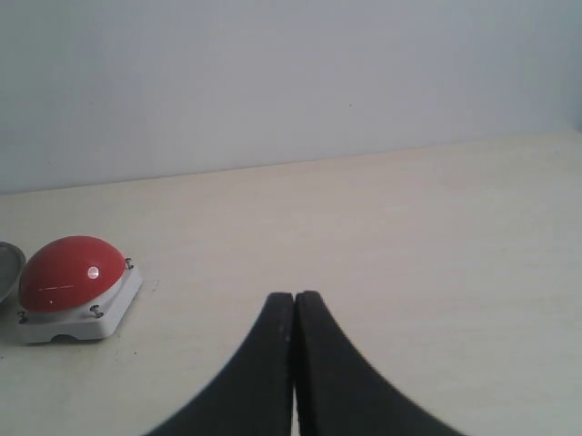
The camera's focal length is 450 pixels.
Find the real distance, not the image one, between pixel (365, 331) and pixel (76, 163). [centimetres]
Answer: 51.3 cm
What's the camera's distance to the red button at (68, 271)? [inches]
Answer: 15.2 in
